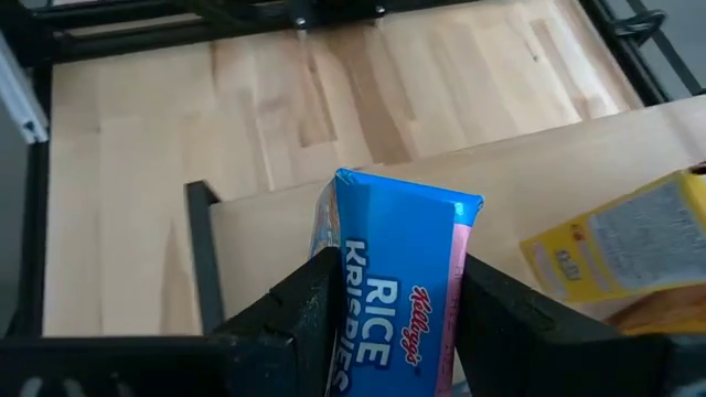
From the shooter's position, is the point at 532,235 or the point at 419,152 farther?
the point at 419,152

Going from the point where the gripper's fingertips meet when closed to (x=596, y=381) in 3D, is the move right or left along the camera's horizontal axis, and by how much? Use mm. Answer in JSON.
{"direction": "right", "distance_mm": 20}

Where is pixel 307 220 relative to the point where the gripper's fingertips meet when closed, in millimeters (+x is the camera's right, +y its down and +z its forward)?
(-45, -5, 123)

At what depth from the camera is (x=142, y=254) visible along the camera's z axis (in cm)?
36.2

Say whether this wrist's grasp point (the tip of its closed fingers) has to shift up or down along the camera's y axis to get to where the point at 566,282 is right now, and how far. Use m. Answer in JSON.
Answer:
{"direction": "down", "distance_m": 0.030}

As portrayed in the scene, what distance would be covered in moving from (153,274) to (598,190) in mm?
401

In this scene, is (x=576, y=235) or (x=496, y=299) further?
(x=576, y=235)

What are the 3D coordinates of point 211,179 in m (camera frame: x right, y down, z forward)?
(-0.166, -0.022, 0.395)

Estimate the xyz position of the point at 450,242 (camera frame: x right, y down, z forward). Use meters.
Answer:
(0.021, 0.010, 0.085)

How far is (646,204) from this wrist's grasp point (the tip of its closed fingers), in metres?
0.110

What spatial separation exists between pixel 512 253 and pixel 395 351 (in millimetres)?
175

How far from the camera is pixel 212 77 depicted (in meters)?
0.442

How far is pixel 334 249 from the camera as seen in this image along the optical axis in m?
0.103

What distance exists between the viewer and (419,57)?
0.473m

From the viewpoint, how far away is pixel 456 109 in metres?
0.448

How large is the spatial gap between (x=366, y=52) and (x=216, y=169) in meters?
0.244

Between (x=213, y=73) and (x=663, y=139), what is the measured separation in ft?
1.531

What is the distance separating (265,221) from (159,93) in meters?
0.306

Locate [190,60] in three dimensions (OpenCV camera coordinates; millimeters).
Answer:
(-216, -176, 449)

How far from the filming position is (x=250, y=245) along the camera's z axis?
0.224 meters

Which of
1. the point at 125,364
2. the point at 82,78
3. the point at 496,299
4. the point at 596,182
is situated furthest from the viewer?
the point at 82,78

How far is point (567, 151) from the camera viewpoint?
0.264 m

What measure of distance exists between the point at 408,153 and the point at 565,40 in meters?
0.301

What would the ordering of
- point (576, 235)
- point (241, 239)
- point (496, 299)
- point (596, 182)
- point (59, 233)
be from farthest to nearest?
1. point (59, 233)
2. point (596, 182)
3. point (241, 239)
4. point (576, 235)
5. point (496, 299)

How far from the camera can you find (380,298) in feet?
0.278

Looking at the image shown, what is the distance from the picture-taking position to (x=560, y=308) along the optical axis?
2.61 inches

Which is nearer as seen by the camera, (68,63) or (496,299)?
(496,299)
